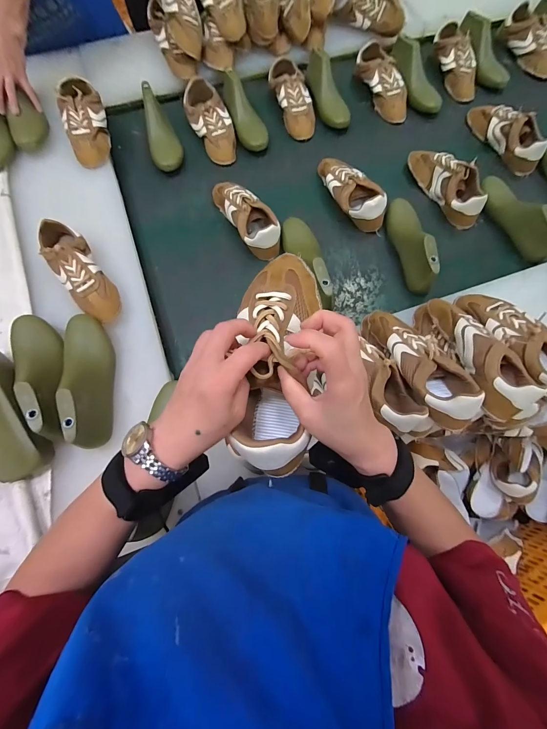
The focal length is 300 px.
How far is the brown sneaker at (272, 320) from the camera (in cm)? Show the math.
Edge pixels: (288, 253), (268, 475)
Real size across the view ≈ 23.2 cm
Size in the image = √((288 − 268)² + (475 − 253)²) = 223 px
Distance from the camera = focal length × real size / size in the image = 300 × 23.2 / 223 = 31.2 cm
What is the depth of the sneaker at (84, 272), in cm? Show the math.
Edge pixels: (44, 218), (112, 322)
Real size across the view ≈ 24.9 cm
Size in the image = √((112 − 44)² + (322 − 218)²) = 124 px
Distance from the camera = focal length × real size / size in the image = 300 × 24.9 / 124 = 60.2 cm
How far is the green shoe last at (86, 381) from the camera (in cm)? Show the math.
Edge pixels: (87, 314), (81, 448)
Real size across the view ≈ 23.6 cm
Size in the image = √((87 − 81)² + (448 − 314)²) = 134 px
Distance from the camera = focal length × real size / size in the image = 300 × 23.6 / 134 = 52.8 cm
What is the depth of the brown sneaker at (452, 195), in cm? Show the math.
Edge pixels: (411, 151), (474, 224)
Real size across the view ≈ 23.9 cm
Size in the image = √((474 − 411)² + (224 − 151)²) = 96 px
Distance from the camera = focal length × real size / size in the image = 300 × 23.9 / 96 = 74.7 cm
